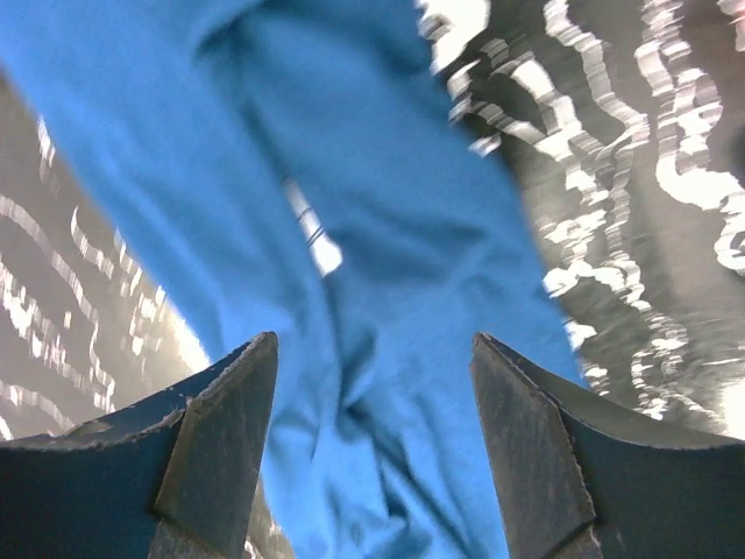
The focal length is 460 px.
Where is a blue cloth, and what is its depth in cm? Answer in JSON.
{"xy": [182, 110], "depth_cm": 22.5}
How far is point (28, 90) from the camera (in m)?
0.239
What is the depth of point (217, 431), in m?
0.093
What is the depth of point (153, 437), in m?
0.069
